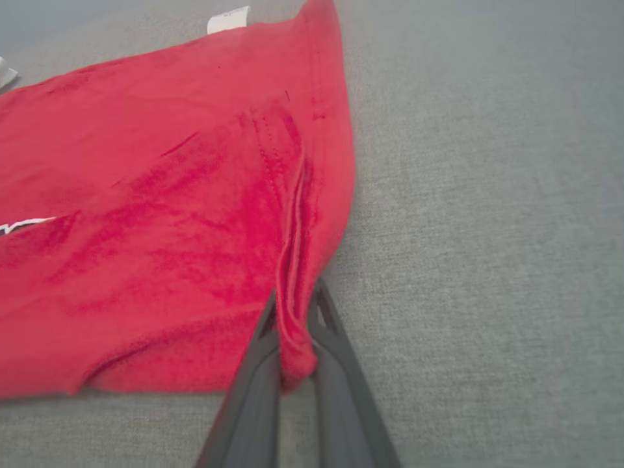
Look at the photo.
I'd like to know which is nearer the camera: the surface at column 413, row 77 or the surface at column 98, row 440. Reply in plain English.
Between the surface at column 413, row 77 and the surface at column 98, row 440, the lens is nearest to the surface at column 98, row 440.
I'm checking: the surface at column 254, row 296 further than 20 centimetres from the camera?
no
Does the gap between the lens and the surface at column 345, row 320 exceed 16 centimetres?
no
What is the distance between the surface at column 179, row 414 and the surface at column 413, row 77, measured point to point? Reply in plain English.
Taking depth into account, the surface at column 179, row 414 and the surface at column 413, row 77 are 18.6 centimetres apart.
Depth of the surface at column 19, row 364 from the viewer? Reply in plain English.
The surface at column 19, row 364 sits 11.8 centimetres from the camera.
